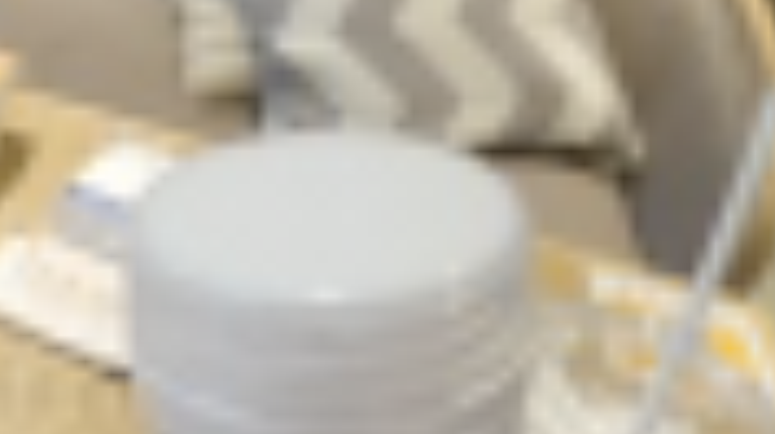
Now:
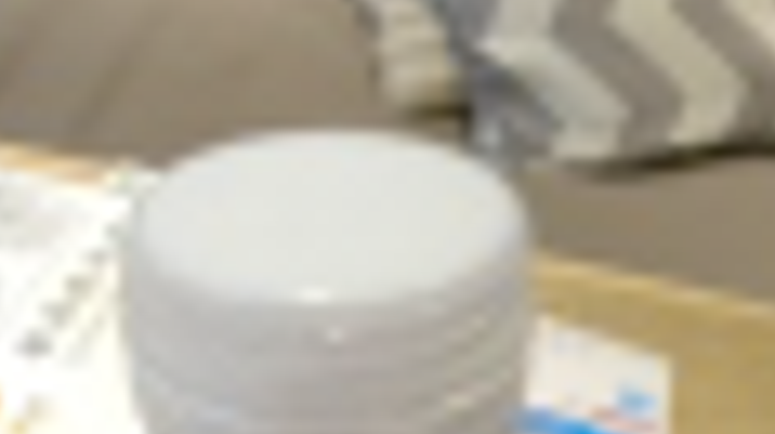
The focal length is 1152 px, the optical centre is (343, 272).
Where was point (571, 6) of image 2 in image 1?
[359, 10]
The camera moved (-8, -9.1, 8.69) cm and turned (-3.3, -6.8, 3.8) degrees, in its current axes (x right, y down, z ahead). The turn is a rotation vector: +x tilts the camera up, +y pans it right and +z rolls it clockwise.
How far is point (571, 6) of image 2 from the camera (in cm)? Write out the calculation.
Match in image 1: (359, 10)
Lens distortion: too large to triangulate
Estimated depth ≈ 105.0 cm
